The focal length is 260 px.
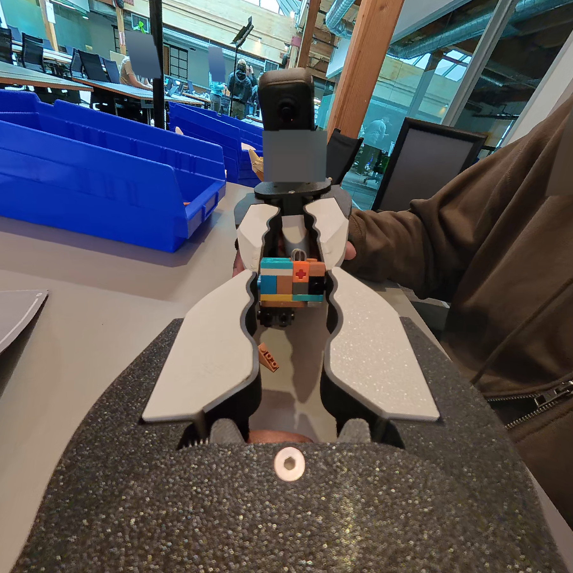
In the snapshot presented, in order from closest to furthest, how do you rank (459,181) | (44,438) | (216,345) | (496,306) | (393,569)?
(393,569) < (216,345) < (44,438) < (496,306) < (459,181)

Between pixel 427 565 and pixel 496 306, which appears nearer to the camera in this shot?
pixel 427 565

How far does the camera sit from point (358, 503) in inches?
1.73

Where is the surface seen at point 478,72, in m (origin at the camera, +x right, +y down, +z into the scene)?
(1.749, -1.947, 2.305)

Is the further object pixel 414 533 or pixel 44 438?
pixel 44 438

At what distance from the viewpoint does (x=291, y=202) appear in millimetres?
231

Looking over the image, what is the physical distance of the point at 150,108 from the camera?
3662 millimetres

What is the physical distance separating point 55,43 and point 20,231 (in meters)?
7.233

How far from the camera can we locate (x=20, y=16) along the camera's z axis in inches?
181.91

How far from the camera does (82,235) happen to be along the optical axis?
0.995 feet

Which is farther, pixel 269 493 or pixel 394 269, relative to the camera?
pixel 394 269

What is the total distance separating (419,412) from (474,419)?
1.2 centimetres

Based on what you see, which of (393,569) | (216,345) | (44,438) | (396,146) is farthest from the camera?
(396,146)

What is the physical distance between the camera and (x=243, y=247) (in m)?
0.176

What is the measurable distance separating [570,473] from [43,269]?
463mm

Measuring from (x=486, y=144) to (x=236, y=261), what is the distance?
4.976 metres

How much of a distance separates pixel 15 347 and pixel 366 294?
231mm

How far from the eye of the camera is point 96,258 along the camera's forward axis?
0.905ft

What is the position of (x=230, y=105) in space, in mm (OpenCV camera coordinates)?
(-917, -3024, 4337)

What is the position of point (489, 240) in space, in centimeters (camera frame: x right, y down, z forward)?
(23.8, -5.4, 29.4)

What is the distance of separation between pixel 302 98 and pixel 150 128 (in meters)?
0.323

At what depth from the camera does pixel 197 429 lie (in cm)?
6.3

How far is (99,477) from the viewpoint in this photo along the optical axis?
0.170 ft
